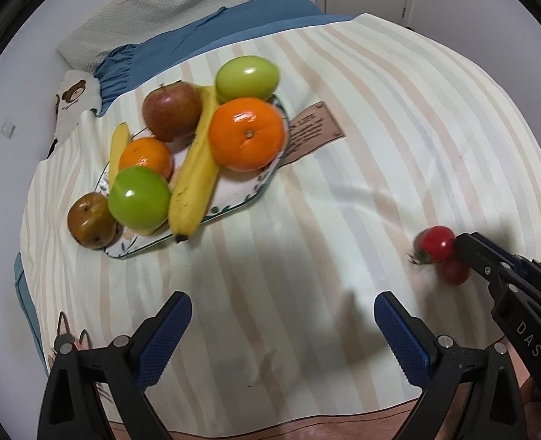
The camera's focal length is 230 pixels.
Hey, which is nearer the camera, point column 96, row 307 or point column 101, row 143? -> Point column 96, row 307 is in front.
Which one is closer up, point column 331, row 407 or point column 407, row 83? -> Point column 331, row 407 is nearer the lens.
At what distance from the camera does point column 211, row 316 appear? -> Depth: 174 mm.
Please tell me the depth of point column 340, row 191 as seen from the camera. -> Close to 162 mm.
